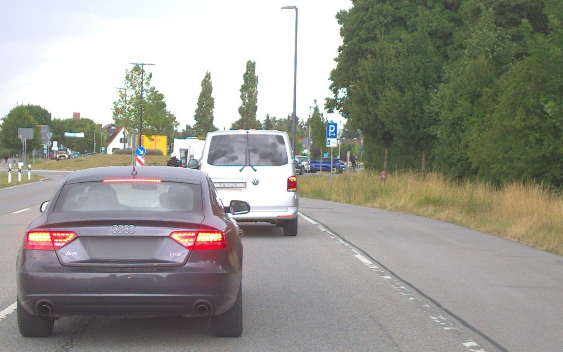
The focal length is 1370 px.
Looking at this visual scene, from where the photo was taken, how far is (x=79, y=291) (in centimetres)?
1010

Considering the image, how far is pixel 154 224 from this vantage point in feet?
33.0

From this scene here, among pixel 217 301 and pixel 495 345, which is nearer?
pixel 217 301

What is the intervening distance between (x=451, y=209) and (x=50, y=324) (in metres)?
29.1

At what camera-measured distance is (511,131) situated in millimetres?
43452

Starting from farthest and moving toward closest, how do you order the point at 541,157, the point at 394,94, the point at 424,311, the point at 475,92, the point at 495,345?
the point at 394,94 > the point at 475,92 > the point at 541,157 > the point at 424,311 > the point at 495,345

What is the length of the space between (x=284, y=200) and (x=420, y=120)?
35.8 m

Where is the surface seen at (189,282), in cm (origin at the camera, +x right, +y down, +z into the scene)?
(-69, 78, 1014)

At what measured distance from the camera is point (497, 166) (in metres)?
43.0

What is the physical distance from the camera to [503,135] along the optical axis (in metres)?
45.2

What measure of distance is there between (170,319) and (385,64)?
2211 inches

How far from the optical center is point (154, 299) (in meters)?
10.1

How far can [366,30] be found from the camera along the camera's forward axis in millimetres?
79778

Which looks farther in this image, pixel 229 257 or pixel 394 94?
pixel 394 94

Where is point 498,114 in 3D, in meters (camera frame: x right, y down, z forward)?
(7.84, -2.22, 49.60)

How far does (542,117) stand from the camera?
39.8 metres

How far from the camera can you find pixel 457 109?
51.2m

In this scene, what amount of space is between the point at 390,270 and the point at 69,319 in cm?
831

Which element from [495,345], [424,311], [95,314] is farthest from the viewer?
[424,311]

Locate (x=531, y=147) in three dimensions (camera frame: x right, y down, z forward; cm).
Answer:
(725, -81, 3993)

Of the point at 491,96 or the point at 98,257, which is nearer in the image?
the point at 98,257

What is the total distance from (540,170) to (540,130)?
1.40 meters

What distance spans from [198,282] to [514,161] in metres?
32.3
